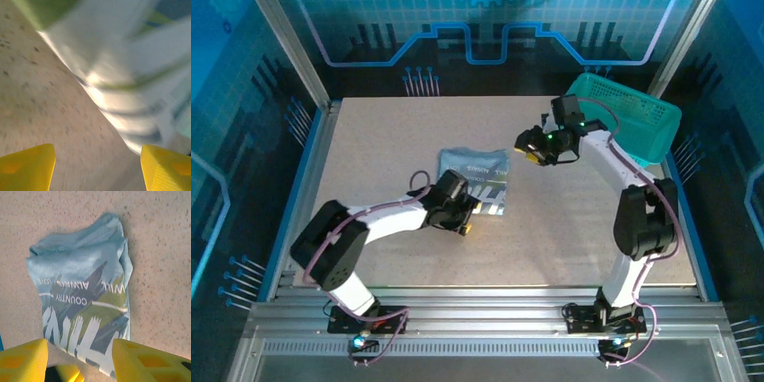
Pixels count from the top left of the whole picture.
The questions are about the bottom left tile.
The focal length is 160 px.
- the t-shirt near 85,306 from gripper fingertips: 163 millimetres
